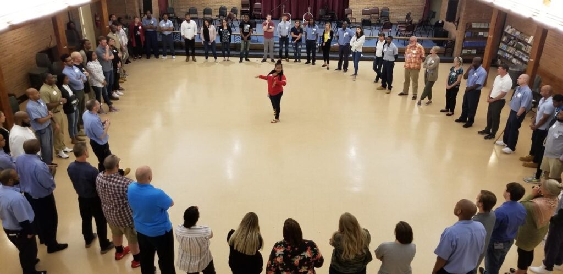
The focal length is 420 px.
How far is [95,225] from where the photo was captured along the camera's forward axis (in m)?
4.90

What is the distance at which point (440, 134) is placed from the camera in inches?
303

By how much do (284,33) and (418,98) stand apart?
4.54 m

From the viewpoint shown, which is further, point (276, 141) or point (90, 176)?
point (276, 141)

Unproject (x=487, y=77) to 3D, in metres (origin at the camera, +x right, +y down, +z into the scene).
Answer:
(5.57, -1.61, 11.21)

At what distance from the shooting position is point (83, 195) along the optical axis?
13.8 ft

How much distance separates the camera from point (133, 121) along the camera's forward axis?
796cm

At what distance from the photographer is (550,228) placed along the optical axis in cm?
416

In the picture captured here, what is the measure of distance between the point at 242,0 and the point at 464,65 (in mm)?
8361

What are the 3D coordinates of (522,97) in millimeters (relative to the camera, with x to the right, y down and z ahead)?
(3811, -621, 6574)

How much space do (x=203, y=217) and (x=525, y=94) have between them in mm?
5286

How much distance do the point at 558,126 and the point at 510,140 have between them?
1513 millimetres

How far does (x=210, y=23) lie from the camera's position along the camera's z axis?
13.4m

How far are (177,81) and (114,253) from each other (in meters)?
6.53

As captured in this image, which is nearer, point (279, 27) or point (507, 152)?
point (507, 152)

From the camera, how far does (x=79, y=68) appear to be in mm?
7262

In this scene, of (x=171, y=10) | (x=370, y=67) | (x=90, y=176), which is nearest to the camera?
(x=90, y=176)

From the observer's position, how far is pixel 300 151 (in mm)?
6910

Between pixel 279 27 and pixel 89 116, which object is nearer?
pixel 89 116

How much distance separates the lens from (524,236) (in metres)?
4.02

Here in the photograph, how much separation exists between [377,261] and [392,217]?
947 millimetres

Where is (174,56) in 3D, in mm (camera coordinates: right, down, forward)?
(-3238, -2439, 12594)

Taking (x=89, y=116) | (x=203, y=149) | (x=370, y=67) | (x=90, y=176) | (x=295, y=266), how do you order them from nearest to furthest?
(x=295, y=266) < (x=90, y=176) < (x=89, y=116) < (x=203, y=149) < (x=370, y=67)
